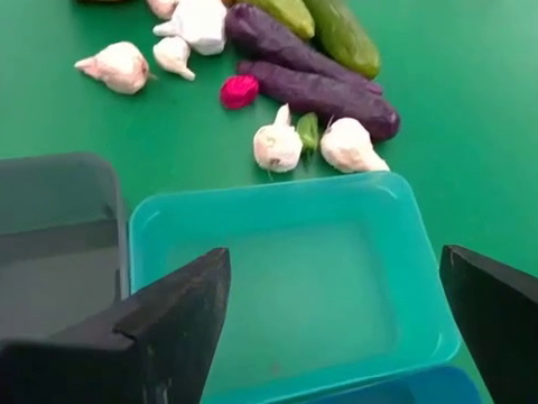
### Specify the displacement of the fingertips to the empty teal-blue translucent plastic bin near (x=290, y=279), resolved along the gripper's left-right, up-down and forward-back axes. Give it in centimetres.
1.8 to the left, 10.0 down, 14.9 forward

